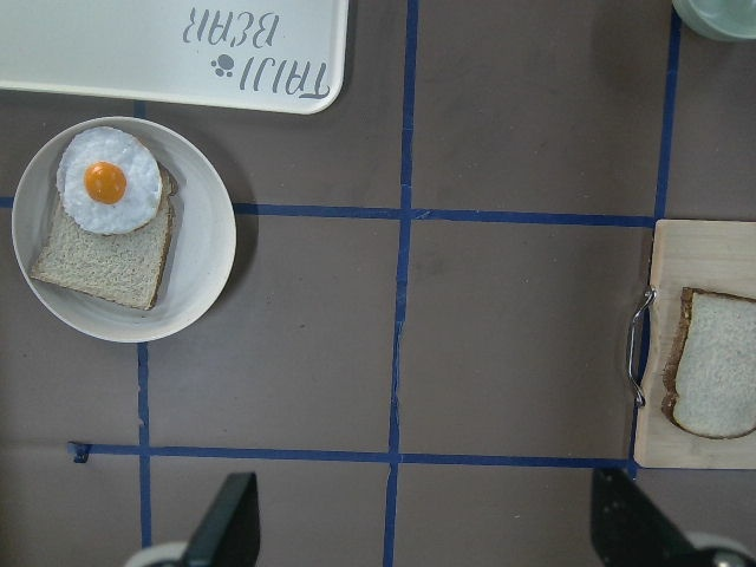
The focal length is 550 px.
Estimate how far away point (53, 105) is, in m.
0.49
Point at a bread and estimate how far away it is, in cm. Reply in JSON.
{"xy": [710, 371], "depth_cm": 50.4}
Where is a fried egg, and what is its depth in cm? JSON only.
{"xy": [109, 174], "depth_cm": 47.2}
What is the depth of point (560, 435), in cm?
53.6
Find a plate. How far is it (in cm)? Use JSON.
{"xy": [203, 241], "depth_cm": 50.6}
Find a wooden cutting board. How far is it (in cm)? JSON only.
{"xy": [706, 254], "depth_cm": 50.4}
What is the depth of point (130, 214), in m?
0.48
